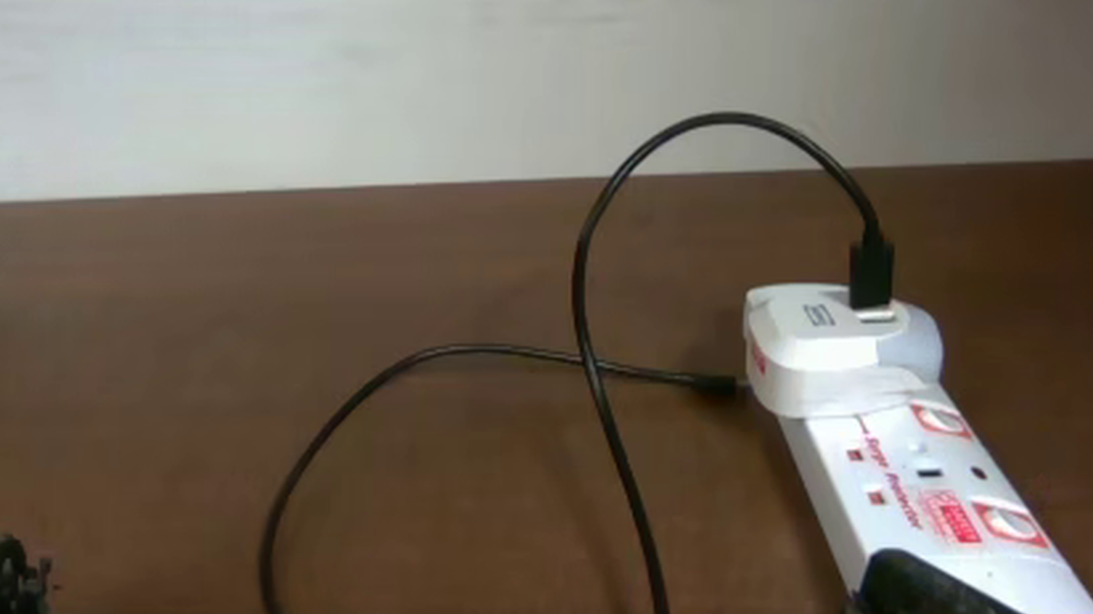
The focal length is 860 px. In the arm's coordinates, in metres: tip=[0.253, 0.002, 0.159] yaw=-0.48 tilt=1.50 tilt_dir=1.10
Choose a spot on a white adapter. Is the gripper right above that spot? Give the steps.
White adapter: at (909, 485)
Spot straight below the gripper: below the image
Error right in the image ≈ 0.149 m
Error up in the image ≈ 0.163 m
Image right, in the arm's axes = (cos(yaw), sin(yaw)) = (cos(-0.48), sin(-0.48)) = (0.887, -0.462)
Image up, in the arm's axes = (-sin(yaw), cos(yaw)) = (0.462, 0.887)
Move = error right × image right + error up × image up = 0.149 × (0.887, -0.462) + 0.163 × (0.462, 0.887) = (0.207, 0.076) m
New position = tip + move = (0.253, 0.002) + (0.207, 0.076) = (0.460, 0.078) m
Length of the move = √(0.207² + 0.076²) = 0.221 m
Lined up (within 0.02 m)? 0.221 ≥ 0.02, so no
